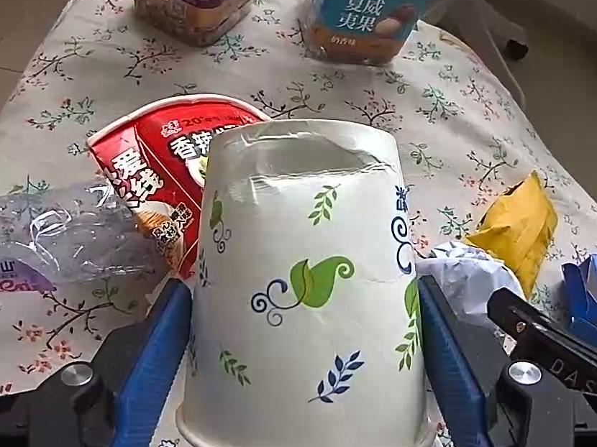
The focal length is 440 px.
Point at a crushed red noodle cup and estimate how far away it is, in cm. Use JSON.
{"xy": [152, 151], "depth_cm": 22.2}
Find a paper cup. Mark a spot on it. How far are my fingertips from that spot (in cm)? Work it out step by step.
Where the fingertips would meet: at (300, 293), depth: about 13.1 cm
Paper cup: at (303, 361), depth: about 8.8 cm
Ahead = object depth - fingertip depth = 8.8 - 13.1 = -4.3 cm
Right of the fingertips: about 0.1 cm
Down from the fingertips: about 0.4 cm
Distance = sqrt(ahead^2 + right^2 + down^2) = sqrt((-4.3)^2 + 0.1^2 + 0.4^2) = 4.3 cm
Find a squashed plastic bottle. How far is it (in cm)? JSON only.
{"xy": [28, 241], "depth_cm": 19.6}
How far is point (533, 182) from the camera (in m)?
0.376
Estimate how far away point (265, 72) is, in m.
0.369
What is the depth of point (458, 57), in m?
0.474
